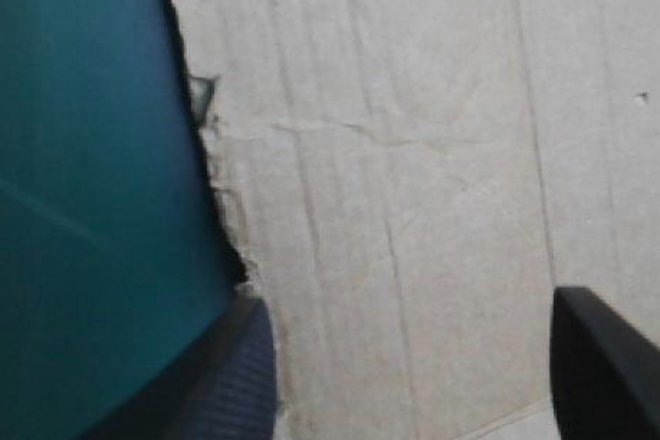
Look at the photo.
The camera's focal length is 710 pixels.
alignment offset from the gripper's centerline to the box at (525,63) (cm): right 3.7 and up 2.2
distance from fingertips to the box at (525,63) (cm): 12.0
